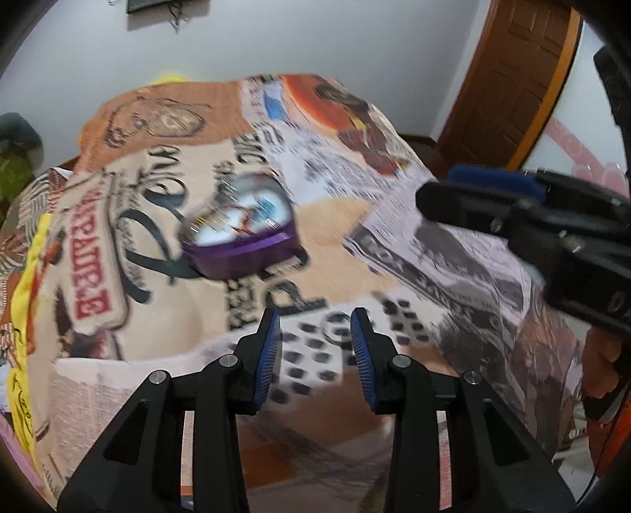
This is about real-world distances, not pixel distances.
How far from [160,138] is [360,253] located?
0.409 metres

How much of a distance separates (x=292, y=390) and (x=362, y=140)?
20.24 inches

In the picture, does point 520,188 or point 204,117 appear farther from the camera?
point 204,117

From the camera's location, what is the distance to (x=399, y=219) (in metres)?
0.264

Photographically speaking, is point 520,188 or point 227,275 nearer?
point 520,188

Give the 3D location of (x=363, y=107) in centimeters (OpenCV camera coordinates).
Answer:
(12.5, -39.4, 55.8)

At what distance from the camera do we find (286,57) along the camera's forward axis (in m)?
0.991

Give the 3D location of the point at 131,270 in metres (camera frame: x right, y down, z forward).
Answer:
(-0.170, 0.015, 0.174)

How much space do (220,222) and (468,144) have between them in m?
2.077

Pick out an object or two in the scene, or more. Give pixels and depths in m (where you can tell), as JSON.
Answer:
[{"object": "printed bedspread", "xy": [394, 220], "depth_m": 0.258}, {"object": "wooden door", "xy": [512, 79]}, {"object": "purple heart-shaped jewelry box", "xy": [240, 233], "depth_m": 0.173}, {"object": "silver ring", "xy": [335, 327]}]

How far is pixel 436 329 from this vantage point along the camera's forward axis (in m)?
0.160

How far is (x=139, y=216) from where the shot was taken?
197 millimetres

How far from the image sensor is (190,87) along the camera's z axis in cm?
47.1

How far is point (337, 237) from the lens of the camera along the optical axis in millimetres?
203

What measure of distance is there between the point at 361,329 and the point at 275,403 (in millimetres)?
67

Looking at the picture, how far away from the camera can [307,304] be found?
6.29 inches

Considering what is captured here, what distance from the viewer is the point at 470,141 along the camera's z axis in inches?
59.54

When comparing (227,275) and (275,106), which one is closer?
(227,275)
